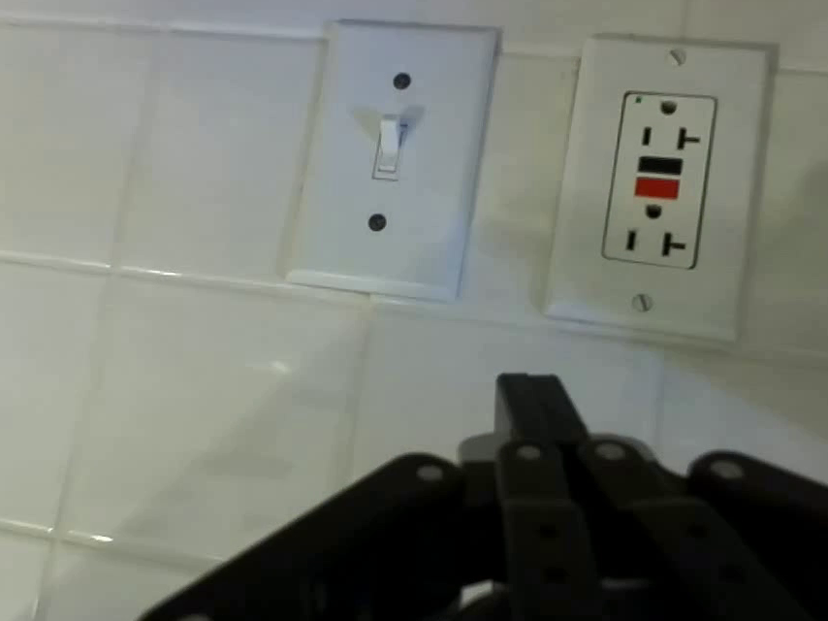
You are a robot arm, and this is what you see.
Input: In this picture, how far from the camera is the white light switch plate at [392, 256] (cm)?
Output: 27.5 centimeters
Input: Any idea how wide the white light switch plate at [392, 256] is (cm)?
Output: 6.9 centimeters
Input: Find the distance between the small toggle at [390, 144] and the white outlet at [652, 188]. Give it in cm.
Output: 10.2 centimeters
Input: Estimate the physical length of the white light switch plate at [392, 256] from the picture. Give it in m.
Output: 0.113 meters
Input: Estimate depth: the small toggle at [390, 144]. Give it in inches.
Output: 11.1 inches
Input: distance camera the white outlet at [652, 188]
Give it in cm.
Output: 26.5 centimeters
